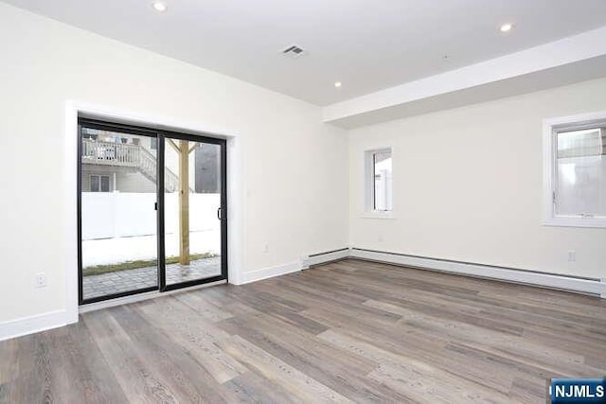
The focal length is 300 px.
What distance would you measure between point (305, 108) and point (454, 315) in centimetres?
395

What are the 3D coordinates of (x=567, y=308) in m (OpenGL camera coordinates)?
(2.83, -1.15, -3.17)

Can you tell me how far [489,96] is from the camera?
423cm

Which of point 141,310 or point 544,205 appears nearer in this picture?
point 141,310

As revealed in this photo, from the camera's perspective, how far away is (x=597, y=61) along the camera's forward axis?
10.5ft

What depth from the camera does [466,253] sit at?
470 cm

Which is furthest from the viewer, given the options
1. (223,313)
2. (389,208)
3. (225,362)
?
(389,208)

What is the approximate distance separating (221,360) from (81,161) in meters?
2.62

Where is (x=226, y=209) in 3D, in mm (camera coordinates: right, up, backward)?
(-1141, -113, -4430)

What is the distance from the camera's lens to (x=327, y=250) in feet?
18.8

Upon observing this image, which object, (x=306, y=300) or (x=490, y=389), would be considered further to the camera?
(x=306, y=300)

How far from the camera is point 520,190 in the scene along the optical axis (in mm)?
4203

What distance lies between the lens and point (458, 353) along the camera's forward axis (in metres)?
2.29

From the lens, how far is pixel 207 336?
262 cm

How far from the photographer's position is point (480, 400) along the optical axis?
174 centimetres

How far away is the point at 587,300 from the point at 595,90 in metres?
2.56

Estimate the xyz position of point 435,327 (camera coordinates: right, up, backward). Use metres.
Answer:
(1.23, -1.17, -2.75)

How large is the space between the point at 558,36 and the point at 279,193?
3913mm

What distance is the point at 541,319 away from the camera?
2908 mm

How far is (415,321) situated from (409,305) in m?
0.46

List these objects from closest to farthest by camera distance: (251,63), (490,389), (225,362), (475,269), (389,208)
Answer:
(490,389)
(225,362)
(251,63)
(475,269)
(389,208)

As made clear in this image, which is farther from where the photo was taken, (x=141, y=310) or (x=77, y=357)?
(x=141, y=310)

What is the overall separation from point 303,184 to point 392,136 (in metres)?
1.94
